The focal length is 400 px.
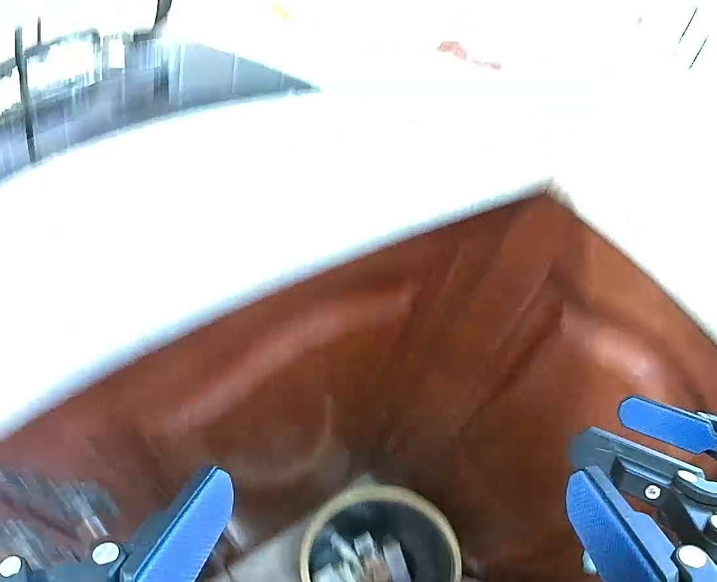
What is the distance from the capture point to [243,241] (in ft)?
0.435

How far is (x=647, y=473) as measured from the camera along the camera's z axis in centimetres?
9.6

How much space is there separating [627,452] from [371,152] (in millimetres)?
153

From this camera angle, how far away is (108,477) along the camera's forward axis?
169mm

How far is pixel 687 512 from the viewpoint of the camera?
73 millimetres

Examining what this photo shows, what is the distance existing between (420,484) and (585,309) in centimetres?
46.8

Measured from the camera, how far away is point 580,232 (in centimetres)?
27.5

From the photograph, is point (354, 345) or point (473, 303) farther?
point (473, 303)

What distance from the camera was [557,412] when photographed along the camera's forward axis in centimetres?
35.1

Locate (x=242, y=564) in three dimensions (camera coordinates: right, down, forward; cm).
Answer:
(-23.0, 49.1, 59.4)

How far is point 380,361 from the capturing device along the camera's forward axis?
0.361 metres

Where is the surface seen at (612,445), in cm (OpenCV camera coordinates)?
(8.9, 5.2, 11.2)

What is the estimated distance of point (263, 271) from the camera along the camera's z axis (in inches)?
5.84

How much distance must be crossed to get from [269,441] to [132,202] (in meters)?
0.245

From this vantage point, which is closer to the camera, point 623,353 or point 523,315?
point 623,353

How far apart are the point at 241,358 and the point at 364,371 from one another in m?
0.165

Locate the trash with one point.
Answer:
[365,573]

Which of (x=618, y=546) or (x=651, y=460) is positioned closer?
(x=618, y=546)
